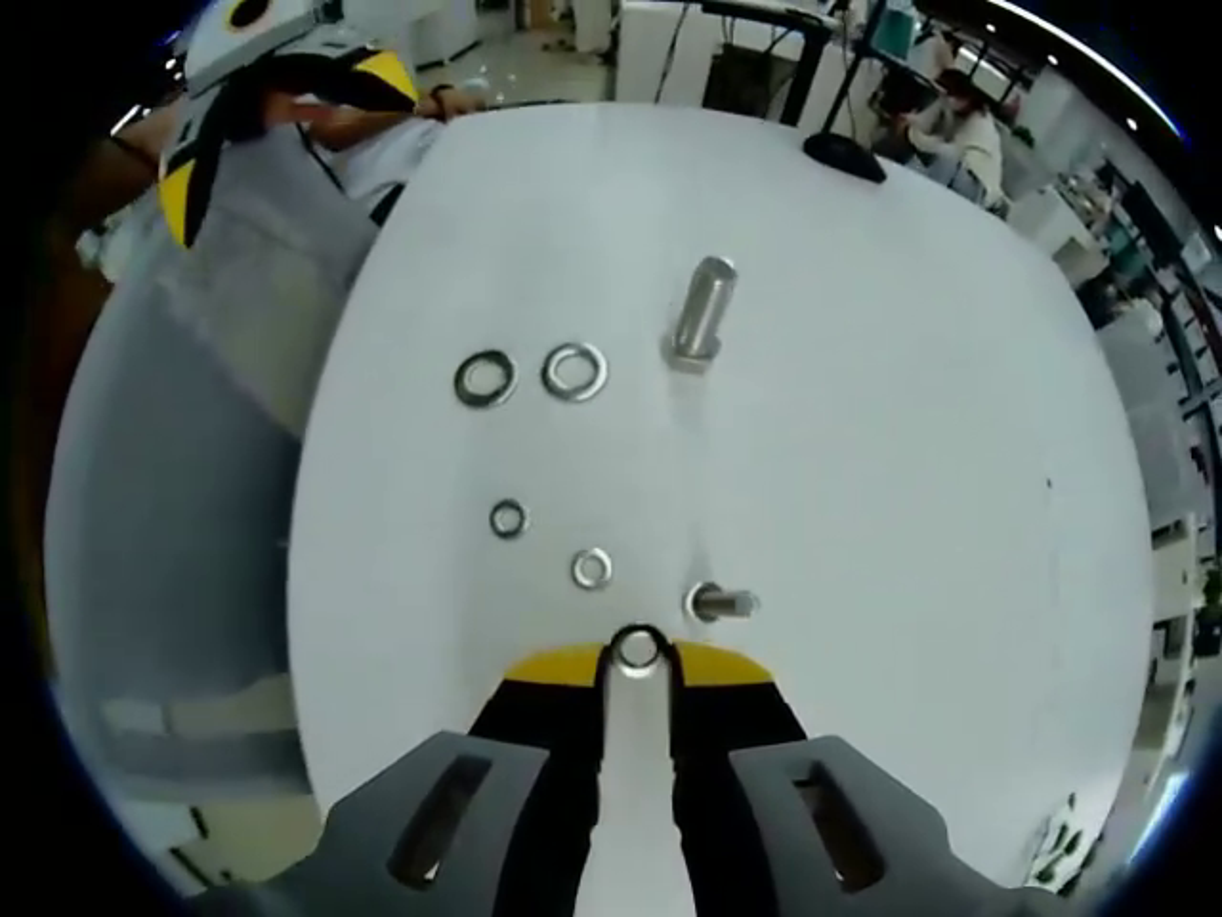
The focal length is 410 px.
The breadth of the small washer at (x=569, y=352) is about 3.4 centimeters.
